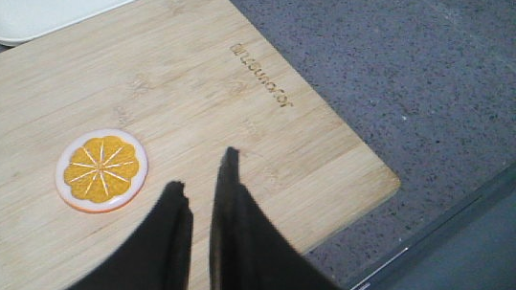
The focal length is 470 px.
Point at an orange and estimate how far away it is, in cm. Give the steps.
Pixel: (101, 168)
Endpoints: (56, 170), (146, 170)
Size in pixels = 146 - 56 = 90 px
True size ~ 5.6 cm
Depth = focal length * true size / size in pixels = 470 * 5.6 / 90 = 29.2 cm
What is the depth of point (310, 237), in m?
0.279
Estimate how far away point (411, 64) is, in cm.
36.9
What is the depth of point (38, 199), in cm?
29.0
